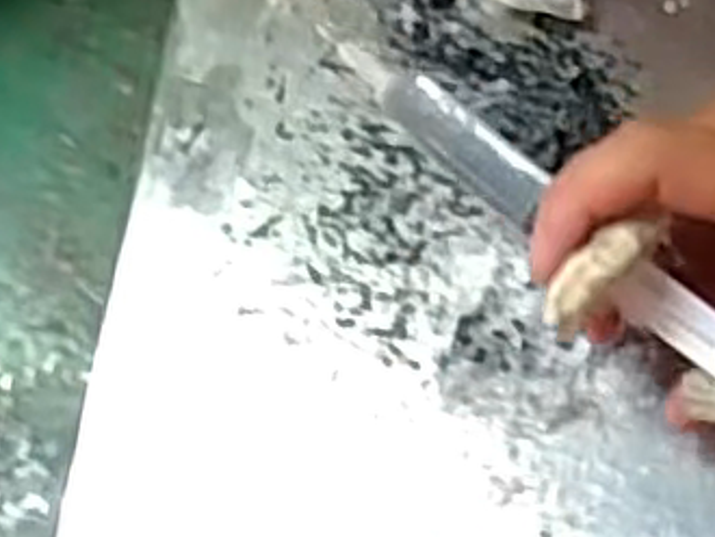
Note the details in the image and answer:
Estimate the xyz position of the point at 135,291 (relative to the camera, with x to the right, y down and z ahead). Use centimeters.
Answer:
(-6.7, 0.7, 41.7)

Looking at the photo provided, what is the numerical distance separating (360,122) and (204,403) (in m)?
0.10

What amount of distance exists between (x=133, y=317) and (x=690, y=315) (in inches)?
6.86

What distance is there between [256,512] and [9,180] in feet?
0.51

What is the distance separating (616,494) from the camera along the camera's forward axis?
0.37 metres

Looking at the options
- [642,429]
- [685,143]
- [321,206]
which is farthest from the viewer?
[321,206]

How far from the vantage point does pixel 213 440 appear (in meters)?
0.40

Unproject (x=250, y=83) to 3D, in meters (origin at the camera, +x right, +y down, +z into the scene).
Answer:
(-0.033, -0.059, 0.437)

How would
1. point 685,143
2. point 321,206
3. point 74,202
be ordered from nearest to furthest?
1. point 685,143
2. point 321,206
3. point 74,202

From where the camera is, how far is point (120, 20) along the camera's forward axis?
48.6 centimetres

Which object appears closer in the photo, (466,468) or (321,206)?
(466,468)

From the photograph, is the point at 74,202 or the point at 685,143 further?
the point at 74,202

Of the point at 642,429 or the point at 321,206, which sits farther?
the point at 321,206

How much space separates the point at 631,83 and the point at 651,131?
0.11 m

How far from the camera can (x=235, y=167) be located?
425mm

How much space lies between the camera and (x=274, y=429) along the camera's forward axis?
394mm

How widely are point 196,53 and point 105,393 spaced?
115mm

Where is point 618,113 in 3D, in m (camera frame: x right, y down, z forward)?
(0.081, -0.048, 0.410)

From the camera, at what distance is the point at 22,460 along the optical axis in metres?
0.43

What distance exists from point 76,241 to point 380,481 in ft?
0.47

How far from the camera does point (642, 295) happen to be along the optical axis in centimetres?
32.7

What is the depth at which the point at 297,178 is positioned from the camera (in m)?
0.42

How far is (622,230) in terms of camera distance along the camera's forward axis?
31.7 cm
